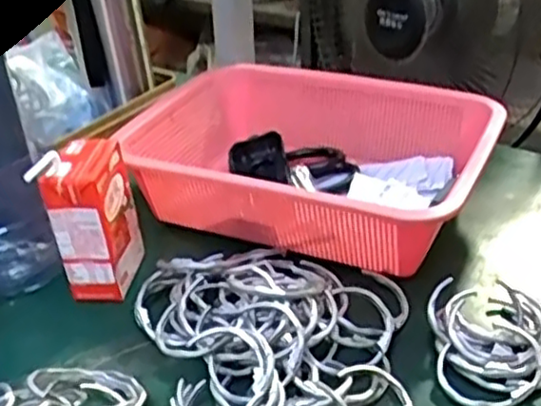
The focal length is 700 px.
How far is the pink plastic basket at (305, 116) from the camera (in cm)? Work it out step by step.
Edges: (118, 131), (472, 192)
Actual size ≈ 31.7 cm
Size in the image = √((472 − 118)² + (192 − 131)²) = 359 px
Distance from the camera = focal length × actual size ÷ size in the image = 700 × 31.7 ÷ 359 = 61.8 cm
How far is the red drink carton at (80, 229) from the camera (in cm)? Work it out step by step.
Edges: (61, 148), (123, 299)
Actual size ≈ 12.5 cm
Size in the image = √((123 − 61)² + (299 − 148)²) = 163 px
Distance from the camera = focal length × actual size ÷ size in the image = 700 × 12.5 ÷ 163 = 53.7 cm
